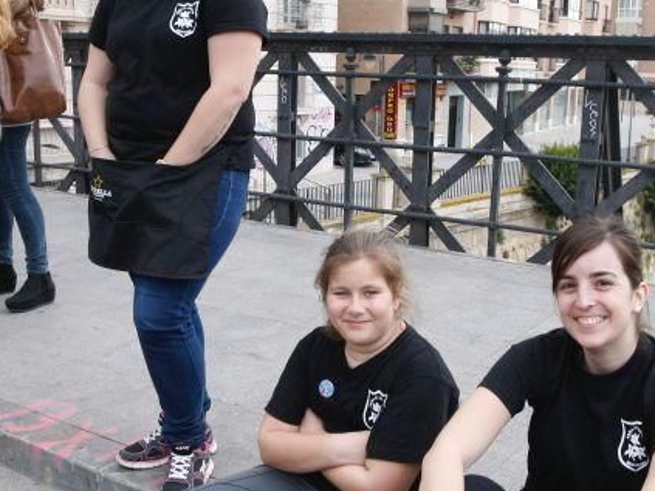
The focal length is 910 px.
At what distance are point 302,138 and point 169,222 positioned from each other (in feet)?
14.4

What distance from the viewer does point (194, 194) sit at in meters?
2.73

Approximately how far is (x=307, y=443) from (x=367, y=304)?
0.39 m

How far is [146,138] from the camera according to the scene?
2.80 meters

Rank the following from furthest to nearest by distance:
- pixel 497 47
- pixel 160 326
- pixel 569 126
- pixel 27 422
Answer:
pixel 569 126 > pixel 497 47 > pixel 27 422 > pixel 160 326

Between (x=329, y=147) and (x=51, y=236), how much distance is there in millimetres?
2125

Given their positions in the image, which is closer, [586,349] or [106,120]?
[586,349]

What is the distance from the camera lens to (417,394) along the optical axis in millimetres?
2278

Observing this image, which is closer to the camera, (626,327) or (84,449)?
(626,327)

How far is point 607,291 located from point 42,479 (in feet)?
6.80

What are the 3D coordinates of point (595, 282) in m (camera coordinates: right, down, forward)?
(0.61, 0.09, 2.06)

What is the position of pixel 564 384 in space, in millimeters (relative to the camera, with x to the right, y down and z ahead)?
(578, 340, 2187)

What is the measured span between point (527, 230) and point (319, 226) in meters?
1.85

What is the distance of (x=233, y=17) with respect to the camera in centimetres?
264

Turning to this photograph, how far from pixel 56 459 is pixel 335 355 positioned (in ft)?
3.94

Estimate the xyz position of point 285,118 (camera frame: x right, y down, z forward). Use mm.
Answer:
(-325, -997, 7190)

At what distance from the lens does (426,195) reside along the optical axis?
21.5ft

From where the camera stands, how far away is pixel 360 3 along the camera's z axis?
40.8 meters

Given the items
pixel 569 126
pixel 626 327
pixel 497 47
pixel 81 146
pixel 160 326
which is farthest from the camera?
pixel 569 126

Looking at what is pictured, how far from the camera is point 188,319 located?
2828mm

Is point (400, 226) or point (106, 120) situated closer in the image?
point (106, 120)

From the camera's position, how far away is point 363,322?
2.32 meters

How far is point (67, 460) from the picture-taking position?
9.98ft
